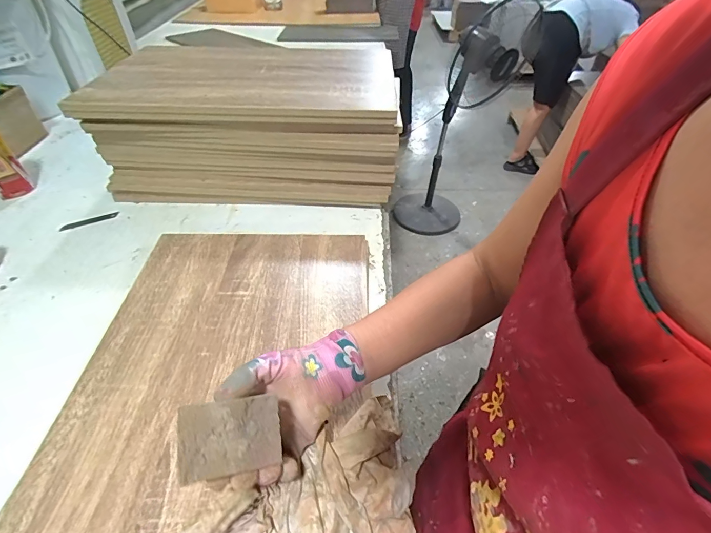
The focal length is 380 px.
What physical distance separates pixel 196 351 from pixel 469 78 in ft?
5.197

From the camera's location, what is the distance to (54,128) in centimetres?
102.4

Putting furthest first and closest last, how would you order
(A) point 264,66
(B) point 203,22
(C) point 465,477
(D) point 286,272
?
1. (B) point 203,22
2. (A) point 264,66
3. (D) point 286,272
4. (C) point 465,477

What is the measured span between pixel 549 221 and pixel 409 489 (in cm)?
27.3

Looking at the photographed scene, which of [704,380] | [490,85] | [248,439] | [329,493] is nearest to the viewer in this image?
[704,380]

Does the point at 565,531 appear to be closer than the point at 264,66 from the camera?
Yes

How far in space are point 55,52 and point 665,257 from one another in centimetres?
141.7

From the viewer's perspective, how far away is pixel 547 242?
0.864 feet

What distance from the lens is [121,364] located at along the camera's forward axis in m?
0.472

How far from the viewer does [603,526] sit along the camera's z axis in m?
0.171

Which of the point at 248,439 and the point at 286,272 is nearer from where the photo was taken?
the point at 248,439

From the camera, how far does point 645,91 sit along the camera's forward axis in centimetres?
20.1

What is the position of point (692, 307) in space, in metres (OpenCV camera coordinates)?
(0.132, 0.016, 0.150)

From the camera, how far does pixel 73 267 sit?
0.646 meters

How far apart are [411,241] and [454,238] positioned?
24.3 cm

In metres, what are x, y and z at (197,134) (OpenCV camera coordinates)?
(-0.282, -0.236, 0.684)

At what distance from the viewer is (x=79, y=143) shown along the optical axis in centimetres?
100.3

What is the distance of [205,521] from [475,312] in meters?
0.303

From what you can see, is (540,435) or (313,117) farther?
(313,117)

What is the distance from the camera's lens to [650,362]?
0.168 metres

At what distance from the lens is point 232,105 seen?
0.639 m

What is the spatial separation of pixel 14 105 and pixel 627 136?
1216mm

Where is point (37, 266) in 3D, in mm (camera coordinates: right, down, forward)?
(-541, 0, 652)
